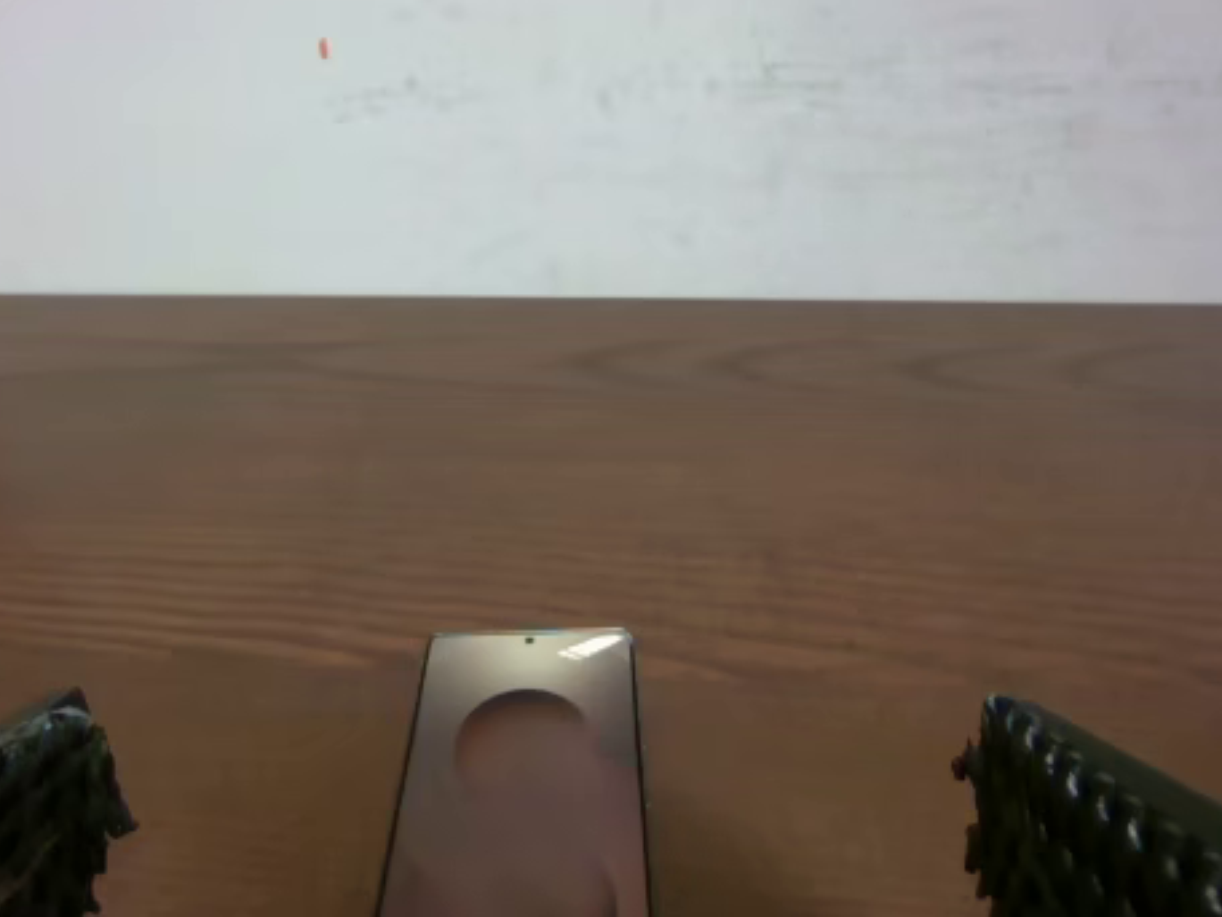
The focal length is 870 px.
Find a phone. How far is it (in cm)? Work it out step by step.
Pixel: (518, 824)
Opposite edges: (405, 772), (641, 772)
Span in pixels = 641 - 405 = 236 px
Real span: about 7.7 cm
Depth = focal length * real span / span in pixels = 870 * 7.7 / 236 = 28.4 cm
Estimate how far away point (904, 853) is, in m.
0.26
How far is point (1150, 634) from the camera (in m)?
0.33
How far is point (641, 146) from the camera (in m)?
0.57
